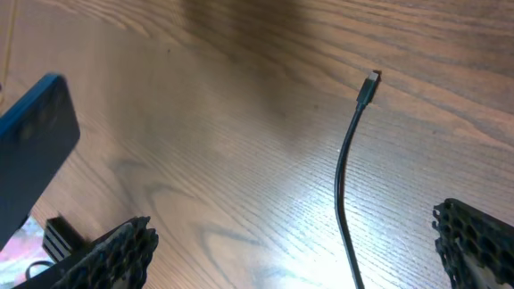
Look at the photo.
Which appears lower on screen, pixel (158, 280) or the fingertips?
pixel (158, 280)

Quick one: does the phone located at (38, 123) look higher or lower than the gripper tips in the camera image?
higher

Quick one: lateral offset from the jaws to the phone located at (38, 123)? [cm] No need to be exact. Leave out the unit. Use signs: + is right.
-16

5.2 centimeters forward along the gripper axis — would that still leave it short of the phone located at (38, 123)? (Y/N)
Y

